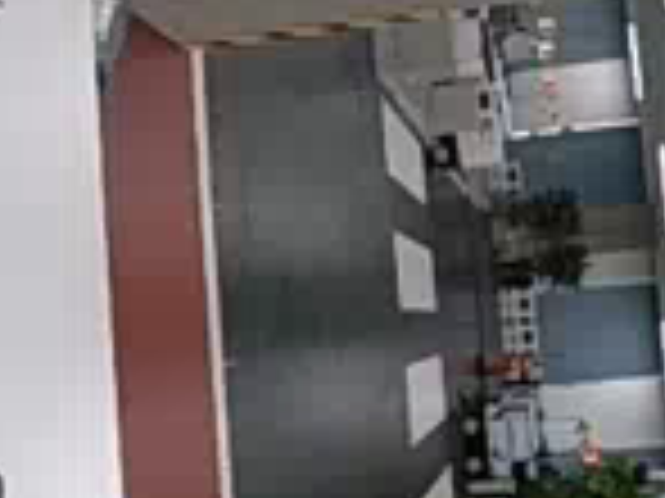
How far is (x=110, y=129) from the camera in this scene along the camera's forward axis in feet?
8.57

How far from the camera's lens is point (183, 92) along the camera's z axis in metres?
3.19

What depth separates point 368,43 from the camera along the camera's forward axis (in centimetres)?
666.4

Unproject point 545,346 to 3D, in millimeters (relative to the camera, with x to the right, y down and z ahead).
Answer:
(2283, 1040, 10429)

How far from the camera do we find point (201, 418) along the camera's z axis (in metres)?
3.05

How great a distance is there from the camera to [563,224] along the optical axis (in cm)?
1046.0

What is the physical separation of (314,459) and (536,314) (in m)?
6.64

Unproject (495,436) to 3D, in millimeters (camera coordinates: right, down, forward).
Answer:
(1574, 1804, 9401)

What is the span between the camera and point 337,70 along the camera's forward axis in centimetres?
554.9

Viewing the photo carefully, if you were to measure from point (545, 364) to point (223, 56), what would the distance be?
24.763ft

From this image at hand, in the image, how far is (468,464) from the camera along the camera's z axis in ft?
30.80

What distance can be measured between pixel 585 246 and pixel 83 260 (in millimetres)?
10235

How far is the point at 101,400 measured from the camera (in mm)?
586

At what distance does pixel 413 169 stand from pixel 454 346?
2214mm

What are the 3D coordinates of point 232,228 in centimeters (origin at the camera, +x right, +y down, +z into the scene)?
(-34.7, -7.2, 350.3)

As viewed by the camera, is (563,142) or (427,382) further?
(563,142)

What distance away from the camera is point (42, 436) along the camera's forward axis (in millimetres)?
526

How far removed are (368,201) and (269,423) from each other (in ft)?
8.37

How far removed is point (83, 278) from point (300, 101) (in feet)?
13.73
